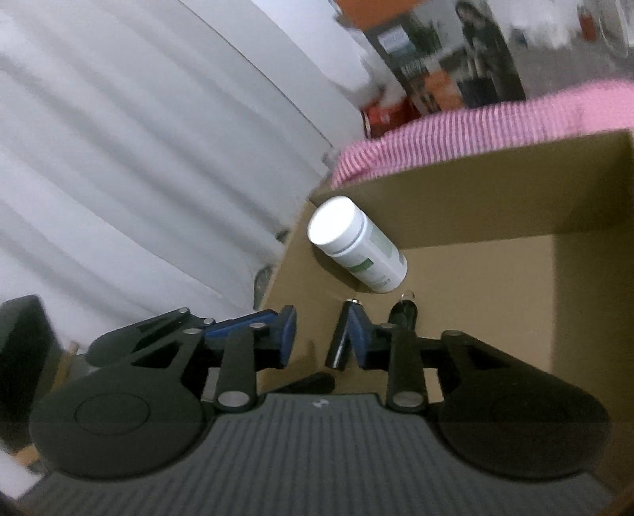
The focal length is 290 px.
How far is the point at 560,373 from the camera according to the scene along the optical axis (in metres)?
0.159

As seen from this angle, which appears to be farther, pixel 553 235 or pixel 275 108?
pixel 275 108

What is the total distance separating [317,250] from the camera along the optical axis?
0.310 meters

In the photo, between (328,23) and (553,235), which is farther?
(328,23)

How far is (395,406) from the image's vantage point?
0.180 feet

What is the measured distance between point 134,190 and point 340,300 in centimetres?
90.9

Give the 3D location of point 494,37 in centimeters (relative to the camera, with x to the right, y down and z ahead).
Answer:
(53.7, -64.9, 62.6)

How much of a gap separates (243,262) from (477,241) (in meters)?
1.037

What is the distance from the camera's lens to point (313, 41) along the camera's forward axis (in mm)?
1084

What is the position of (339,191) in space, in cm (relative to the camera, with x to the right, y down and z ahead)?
(1.8, -5.5, 29.3)

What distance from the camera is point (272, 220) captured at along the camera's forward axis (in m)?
1.271

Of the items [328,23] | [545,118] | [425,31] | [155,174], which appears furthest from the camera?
[328,23]

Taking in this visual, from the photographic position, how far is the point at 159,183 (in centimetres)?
93.3

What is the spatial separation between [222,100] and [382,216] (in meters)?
1.089

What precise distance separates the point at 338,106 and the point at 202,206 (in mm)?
750

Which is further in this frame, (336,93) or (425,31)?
(336,93)

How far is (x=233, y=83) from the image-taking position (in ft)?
3.660

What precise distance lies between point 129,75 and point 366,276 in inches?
45.10

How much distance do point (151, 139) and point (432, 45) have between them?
1017 millimetres

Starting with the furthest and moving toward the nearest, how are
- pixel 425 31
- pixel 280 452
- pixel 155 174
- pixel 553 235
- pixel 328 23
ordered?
pixel 328 23, pixel 155 174, pixel 425 31, pixel 553 235, pixel 280 452

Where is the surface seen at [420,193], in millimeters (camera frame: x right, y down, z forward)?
(87, -46, 251)

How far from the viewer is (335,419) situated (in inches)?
1.97

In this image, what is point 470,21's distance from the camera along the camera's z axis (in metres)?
0.615
